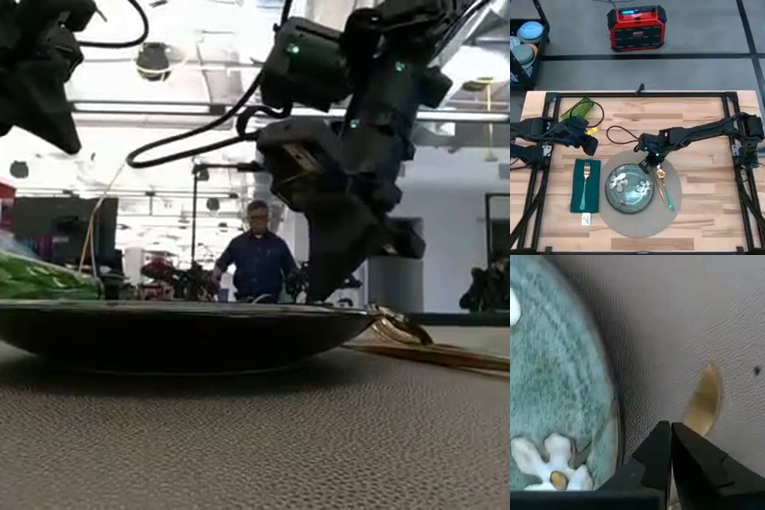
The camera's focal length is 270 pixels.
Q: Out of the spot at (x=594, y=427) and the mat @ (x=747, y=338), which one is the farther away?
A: That's the spot at (x=594, y=427).
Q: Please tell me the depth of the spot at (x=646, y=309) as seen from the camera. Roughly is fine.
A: Close to 14 cm.
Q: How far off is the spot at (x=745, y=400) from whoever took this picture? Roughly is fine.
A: I'd say 13 cm.
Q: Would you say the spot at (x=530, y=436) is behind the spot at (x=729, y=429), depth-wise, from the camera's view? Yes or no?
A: yes
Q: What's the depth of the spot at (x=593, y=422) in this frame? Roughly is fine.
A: 14 cm.
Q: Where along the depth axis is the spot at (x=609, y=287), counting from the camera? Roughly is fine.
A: About 14 cm.
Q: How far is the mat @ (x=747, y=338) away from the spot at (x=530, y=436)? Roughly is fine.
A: Straight line: 13 cm.
